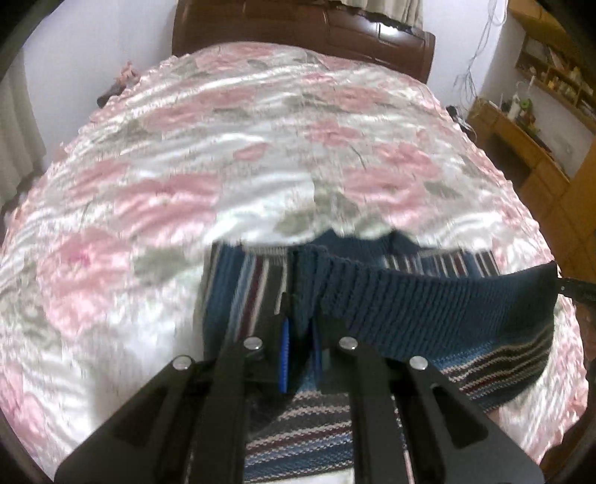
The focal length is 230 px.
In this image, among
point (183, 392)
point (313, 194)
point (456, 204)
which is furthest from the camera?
point (456, 204)

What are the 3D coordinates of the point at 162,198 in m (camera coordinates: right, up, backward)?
(-0.239, 0.081, -0.344)

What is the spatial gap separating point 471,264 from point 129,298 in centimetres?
56.6

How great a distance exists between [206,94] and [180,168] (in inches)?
17.00

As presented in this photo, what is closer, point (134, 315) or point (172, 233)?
point (134, 315)

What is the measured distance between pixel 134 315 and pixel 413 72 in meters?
1.923

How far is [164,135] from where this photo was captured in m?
0.458

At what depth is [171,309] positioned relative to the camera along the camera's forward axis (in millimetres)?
246

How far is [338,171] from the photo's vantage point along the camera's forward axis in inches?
18.93

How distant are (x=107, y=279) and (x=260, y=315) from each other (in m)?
0.231

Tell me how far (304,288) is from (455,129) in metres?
1.240

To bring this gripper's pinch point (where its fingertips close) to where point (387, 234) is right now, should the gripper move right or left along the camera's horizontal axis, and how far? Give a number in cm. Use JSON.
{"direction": "right", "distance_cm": 15.8}

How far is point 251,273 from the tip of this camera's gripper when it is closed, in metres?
0.177

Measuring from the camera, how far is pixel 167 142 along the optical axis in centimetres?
44.4

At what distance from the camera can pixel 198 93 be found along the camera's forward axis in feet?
2.016

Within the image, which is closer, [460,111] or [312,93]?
[312,93]

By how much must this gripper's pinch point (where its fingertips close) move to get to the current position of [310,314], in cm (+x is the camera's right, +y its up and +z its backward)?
(0.5, 0.2, 2.4)

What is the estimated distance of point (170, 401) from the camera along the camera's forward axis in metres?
0.047

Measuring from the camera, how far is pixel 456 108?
1.306 meters

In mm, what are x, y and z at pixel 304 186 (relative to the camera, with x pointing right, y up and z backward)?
(9, 111, -426)

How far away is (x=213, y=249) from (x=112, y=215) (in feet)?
0.733

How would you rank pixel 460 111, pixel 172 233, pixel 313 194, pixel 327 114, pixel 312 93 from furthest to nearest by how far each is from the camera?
1. pixel 460 111
2. pixel 312 93
3. pixel 327 114
4. pixel 313 194
5. pixel 172 233

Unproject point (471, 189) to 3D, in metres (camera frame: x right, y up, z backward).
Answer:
(0.510, 0.166, -0.521)

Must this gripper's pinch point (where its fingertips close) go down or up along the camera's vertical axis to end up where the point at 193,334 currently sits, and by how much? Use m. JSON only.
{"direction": "down", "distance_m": 0.070}

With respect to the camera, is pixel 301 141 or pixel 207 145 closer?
pixel 207 145

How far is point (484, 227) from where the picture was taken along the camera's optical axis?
0.433 metres

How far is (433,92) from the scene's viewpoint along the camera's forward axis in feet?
4.389
